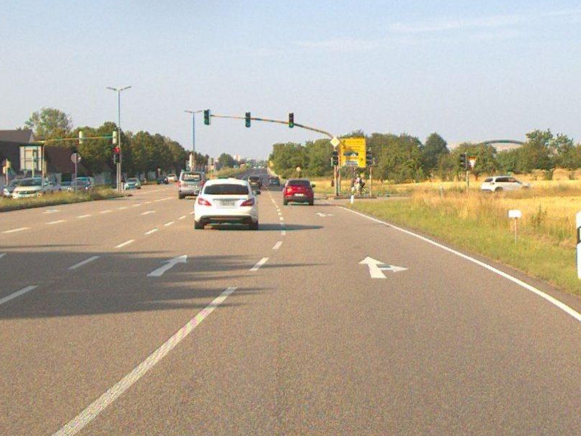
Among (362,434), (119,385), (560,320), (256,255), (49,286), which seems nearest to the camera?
(362,434)

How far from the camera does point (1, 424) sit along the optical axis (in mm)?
7294

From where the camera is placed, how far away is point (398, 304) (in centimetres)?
1430

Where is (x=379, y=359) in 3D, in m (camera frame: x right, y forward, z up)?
(0.76, 9.89, -1.15)

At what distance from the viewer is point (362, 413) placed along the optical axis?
767cm

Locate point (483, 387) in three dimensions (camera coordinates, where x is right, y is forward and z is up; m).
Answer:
(1.45, 8.64, -1.21)

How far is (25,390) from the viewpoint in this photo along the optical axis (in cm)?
845

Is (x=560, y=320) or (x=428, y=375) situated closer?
(x=428, y=375)

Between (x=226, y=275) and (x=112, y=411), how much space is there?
35.3ft

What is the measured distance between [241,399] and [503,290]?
28.5 ft

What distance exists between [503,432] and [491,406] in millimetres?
758

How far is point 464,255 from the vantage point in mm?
23359

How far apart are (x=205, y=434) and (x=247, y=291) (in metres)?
8.91

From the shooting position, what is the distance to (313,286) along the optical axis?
16.6 meters

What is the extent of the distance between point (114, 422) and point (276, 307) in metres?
6.53

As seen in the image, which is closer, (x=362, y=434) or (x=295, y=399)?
(x=362, y=434)

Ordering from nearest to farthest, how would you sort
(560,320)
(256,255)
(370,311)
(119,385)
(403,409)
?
(403,409), (119,385), (560,320), (370,311), (256,255)

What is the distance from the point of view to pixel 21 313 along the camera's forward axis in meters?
13.2

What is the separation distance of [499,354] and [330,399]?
2.56 meters

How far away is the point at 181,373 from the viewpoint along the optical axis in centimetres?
927

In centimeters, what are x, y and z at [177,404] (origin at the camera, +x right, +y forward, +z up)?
(-76, 795, -120)

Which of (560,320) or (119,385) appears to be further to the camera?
(560,320)

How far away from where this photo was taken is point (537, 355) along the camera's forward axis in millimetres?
10174
